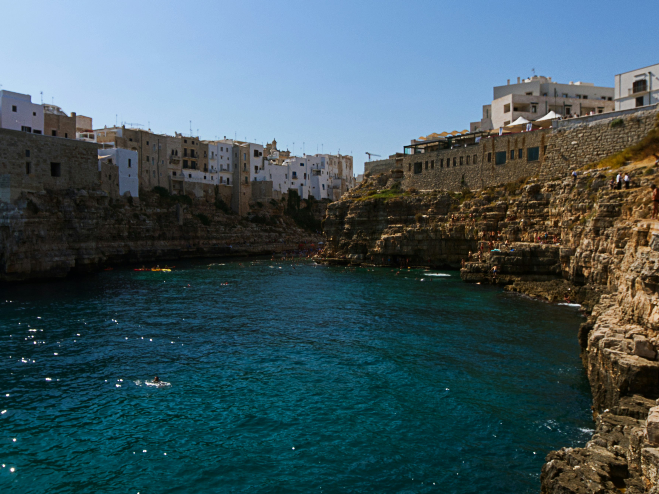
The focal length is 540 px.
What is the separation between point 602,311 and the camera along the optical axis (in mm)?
20715

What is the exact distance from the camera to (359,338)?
1015 inches

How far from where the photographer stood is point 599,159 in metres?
45.2

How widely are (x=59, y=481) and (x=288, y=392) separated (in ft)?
26.1

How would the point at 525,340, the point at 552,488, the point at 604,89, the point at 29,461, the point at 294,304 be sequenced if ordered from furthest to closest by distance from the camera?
the point at 604,89
the point at 294,304
the point at 525,340
the point at 29,461
the point at 552,488

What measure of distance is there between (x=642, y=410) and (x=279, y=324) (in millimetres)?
18791

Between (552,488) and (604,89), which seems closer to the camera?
(552,488)

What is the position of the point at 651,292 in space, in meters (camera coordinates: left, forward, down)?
(-8.45, 15.62, 1.22)

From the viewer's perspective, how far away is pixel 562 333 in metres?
25.9

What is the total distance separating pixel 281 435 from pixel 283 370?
606 centimetres

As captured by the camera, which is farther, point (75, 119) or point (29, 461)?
point (75, 119)

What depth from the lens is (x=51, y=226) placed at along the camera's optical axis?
4739cm

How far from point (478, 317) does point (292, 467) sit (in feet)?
63.3

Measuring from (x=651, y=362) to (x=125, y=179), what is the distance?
204 ft

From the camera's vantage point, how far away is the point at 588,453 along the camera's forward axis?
37.8 feet

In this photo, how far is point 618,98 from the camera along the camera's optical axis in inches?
2173

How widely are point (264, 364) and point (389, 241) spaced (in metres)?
36.7

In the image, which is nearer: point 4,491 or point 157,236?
point 4,491

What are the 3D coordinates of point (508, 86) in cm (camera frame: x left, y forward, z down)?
(-2215, 7120, -2026)

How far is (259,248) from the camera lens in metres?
79.2

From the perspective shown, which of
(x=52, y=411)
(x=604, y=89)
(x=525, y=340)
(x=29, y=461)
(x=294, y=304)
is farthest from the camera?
(x=604, y=89)

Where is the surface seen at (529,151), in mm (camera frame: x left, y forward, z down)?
(-17974, 51958, -8756)

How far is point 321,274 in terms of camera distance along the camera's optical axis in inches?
2050
